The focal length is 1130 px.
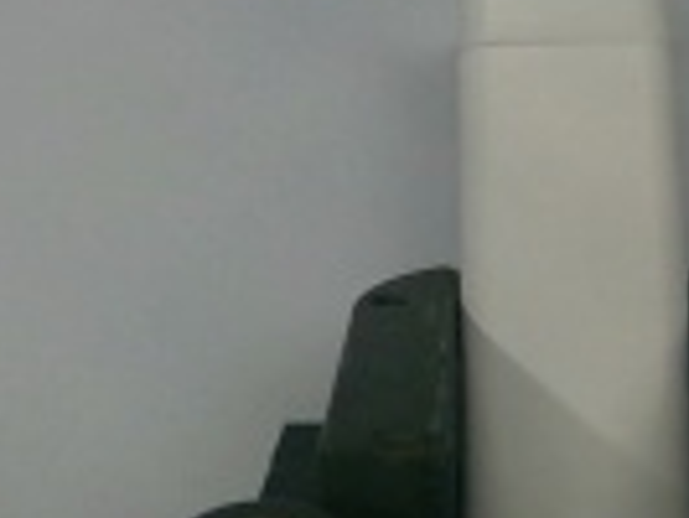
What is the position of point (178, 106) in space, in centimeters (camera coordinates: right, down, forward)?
(-1.7, -1.6, 12.3)

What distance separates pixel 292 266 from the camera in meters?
0.117

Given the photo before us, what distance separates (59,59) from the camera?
0.414ft

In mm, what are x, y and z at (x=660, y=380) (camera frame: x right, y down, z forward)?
(24, 9, 81)

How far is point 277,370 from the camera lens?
114 millimetres

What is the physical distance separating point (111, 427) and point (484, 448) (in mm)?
46

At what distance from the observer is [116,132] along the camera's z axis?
12.3cm

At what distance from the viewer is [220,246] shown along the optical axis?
0.118m

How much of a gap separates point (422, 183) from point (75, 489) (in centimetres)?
4.6

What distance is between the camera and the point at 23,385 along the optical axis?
117mm

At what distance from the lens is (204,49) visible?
0.408ft

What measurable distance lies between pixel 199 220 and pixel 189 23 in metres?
0.022

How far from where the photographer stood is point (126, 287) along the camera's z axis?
0.389 feet
